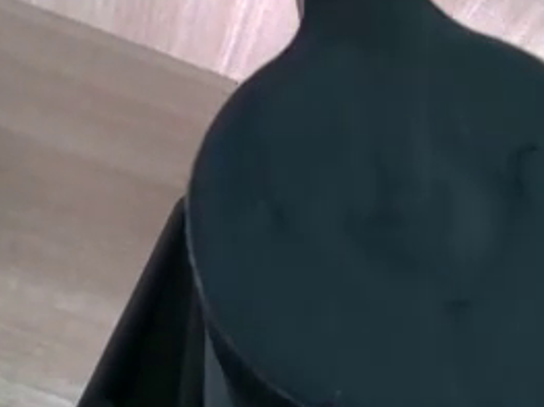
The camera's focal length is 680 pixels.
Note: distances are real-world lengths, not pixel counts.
The direct distance between point (265, 209) and point (36, 282) works out to 34 centimetres.
Point (29, 166) lies at a distance from point (410, 381) of about 39 centimetres.
Checking point (7, 321) against point (400, 368), the farther from the camera turns out to be point (7, 321).
The z-distance from the camera to point (29, 166) is 41 centimetres.
Looking through the camera, point (265, 209) is about 5 centimetres away.
Measured from the camera, the closer of point (410, 381) and point (71, 335) is point (410, 381).
